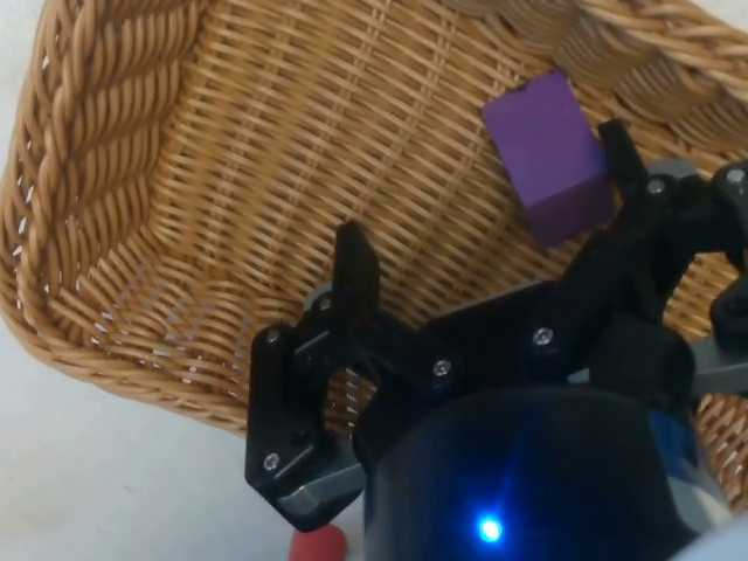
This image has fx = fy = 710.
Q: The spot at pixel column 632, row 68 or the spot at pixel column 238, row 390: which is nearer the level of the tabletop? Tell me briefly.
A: The spot at pixel column 632, row 68 is lower.
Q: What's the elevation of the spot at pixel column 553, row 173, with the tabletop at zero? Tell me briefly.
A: Its height is 29 millimetres.
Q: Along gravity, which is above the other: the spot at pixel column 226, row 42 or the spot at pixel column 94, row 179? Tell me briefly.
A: It's the spot at pixel column 94, row 179.
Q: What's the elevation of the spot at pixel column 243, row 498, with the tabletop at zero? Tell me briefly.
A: Its height is 0 millimetres.
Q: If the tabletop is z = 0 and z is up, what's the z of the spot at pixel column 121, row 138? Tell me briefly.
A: It's 23 millimetres up.
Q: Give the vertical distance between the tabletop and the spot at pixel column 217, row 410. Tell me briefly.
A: It's 60 millimetres up.
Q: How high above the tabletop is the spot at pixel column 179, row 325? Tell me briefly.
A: Its height is 35 millimetres.
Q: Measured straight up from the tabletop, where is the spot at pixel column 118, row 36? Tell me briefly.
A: It's 35 millimetres up.
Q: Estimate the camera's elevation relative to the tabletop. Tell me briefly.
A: The camera is at 256 millimetres.
